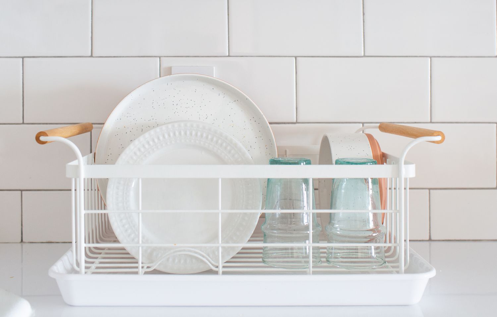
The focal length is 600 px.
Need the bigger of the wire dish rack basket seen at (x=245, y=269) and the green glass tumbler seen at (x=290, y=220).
the wire dish rack basket
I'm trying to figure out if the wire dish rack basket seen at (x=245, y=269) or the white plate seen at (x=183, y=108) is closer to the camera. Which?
the wire dish rack basket
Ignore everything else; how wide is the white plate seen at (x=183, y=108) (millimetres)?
approximately 219 mm
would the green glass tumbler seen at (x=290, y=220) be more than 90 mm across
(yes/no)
no
